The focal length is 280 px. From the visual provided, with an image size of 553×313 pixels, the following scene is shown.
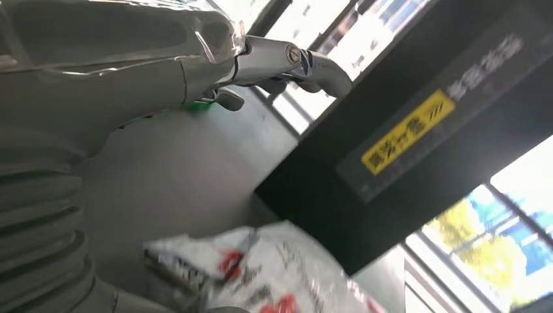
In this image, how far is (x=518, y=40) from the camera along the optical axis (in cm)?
23.2

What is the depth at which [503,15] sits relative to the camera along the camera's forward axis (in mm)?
233

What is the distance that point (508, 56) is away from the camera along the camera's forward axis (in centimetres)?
23.6

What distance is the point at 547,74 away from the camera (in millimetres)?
229

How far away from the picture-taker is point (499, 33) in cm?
23.6

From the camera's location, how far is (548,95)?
9.11 inches
